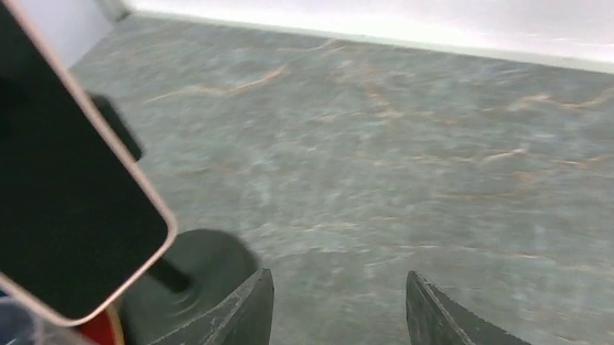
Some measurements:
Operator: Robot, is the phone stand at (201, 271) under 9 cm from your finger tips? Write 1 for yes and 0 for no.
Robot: 0
